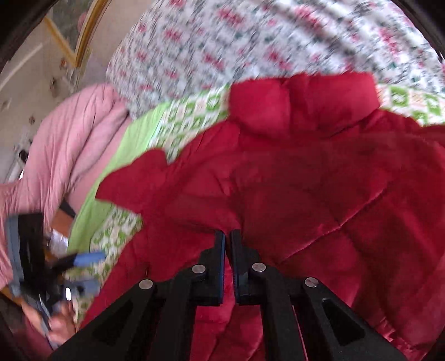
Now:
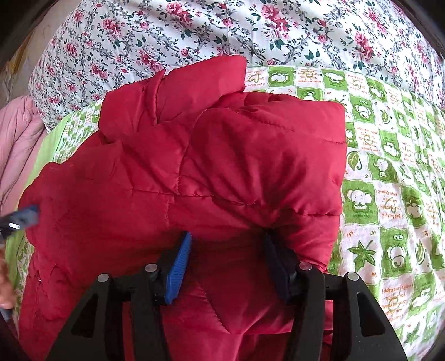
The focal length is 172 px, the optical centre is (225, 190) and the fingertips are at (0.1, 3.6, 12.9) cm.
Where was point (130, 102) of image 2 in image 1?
[274, 98]
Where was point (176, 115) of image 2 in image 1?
[336, 122]
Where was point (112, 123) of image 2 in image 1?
[257, 115]
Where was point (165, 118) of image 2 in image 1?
[325, 123]
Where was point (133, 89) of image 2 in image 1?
[275, 85]
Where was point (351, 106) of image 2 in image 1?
out of view
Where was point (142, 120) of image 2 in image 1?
[295, 119]
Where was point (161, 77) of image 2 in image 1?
[308, 79]
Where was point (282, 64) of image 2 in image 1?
[395, 83]
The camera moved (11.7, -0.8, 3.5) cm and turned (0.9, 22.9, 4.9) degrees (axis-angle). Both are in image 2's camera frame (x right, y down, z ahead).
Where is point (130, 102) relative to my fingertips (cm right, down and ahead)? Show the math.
In image 1: (274, 98)
Lens distortion: too large to triangulate
Depth by eye ≈ 21.0 cm
Right of the camera ≈ -14.7 cm
Down from the camera ≈ -13.6 cm
From the fingertips = (right, down, depth) − fingertips = (-14.7, -13.6, 21.0) − (0.1, 3.6, 12.9) = (-14.8, -17.2, 8.1) cm
Would the fingertips close on that exact spot? no
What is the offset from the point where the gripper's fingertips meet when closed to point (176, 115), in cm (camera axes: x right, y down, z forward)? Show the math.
In image 1: (336, 122)
Lens distortion: too large to triangulate
Depth by eye ≈ 18.6 cm
Right of the camera ≈ -5.9 cm
Down from the camera ≈ -9.0 cm
From the fingertips = (right, down, depth) − fingertips = (-5.9, -9.0, 18.6) − (0.1, 3.6, 12.9) = (-6.0, -12.6, 5.7) cm
Would the fingertips close on that exact spot? no
